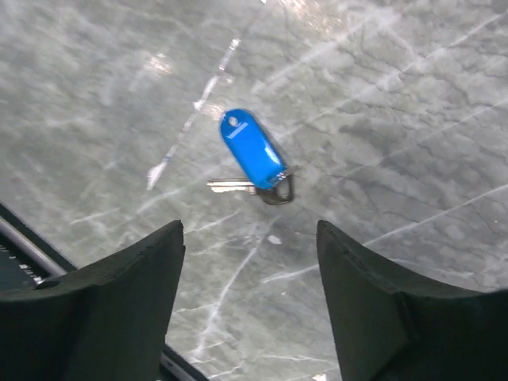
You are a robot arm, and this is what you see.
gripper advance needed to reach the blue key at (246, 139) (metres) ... 0.049
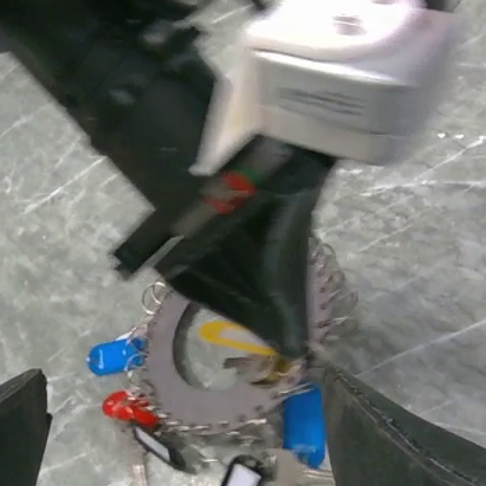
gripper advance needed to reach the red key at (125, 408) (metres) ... 0.096
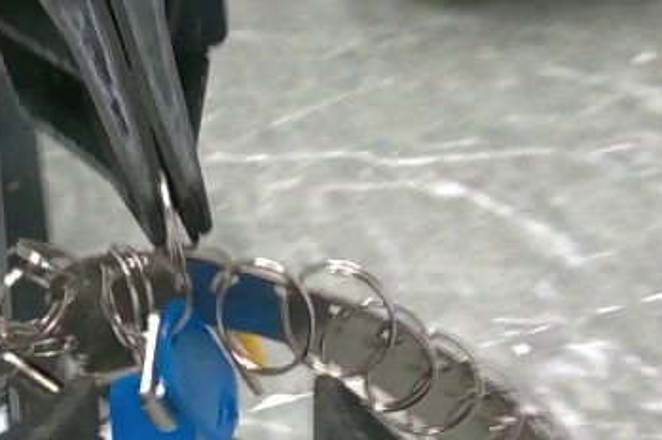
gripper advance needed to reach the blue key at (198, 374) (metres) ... 0.005
